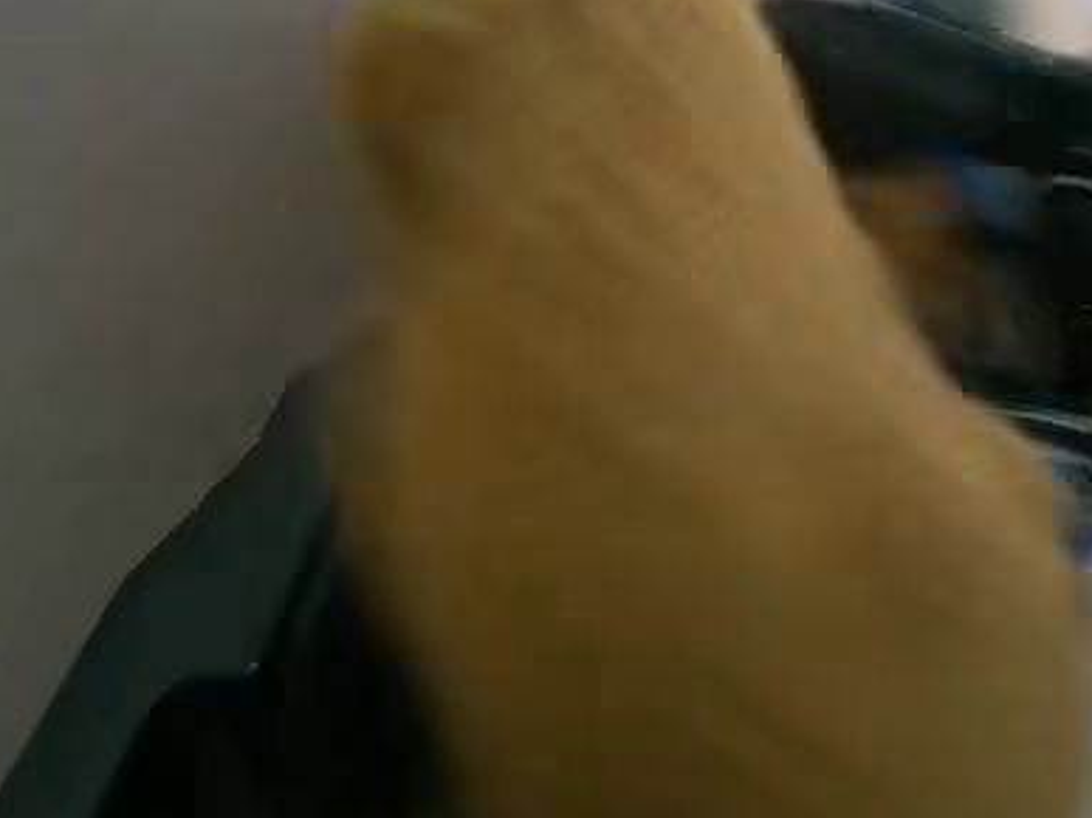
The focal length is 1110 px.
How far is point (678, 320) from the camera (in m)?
0.069
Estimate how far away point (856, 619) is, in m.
0.065
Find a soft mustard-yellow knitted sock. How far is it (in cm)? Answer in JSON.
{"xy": [726, 593], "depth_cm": 6.3}
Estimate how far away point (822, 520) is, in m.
0.066
